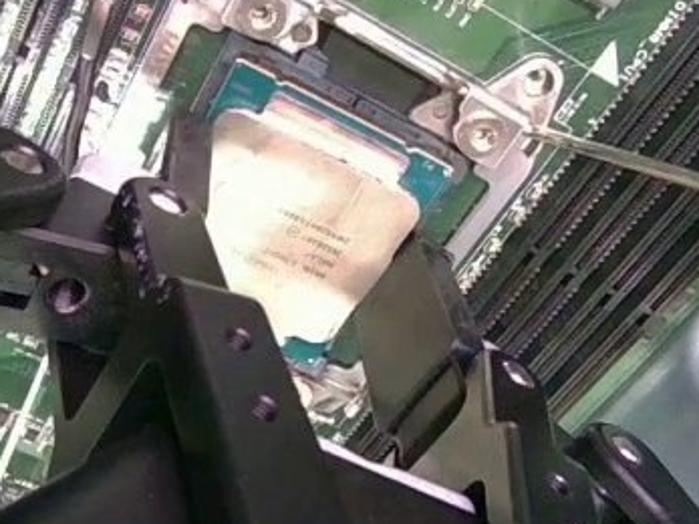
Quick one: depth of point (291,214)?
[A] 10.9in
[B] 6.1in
[B] 6.1in
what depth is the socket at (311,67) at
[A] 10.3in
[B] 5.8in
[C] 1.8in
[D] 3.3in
[B] 5.8in
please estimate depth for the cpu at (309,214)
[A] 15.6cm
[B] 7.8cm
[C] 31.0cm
[A] 15.6cm
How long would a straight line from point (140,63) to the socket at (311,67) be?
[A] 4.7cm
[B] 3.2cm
[B] 3.2cm
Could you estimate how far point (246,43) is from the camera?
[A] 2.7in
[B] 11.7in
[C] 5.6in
[C] 5.6in
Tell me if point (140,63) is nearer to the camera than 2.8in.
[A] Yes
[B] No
[B] No
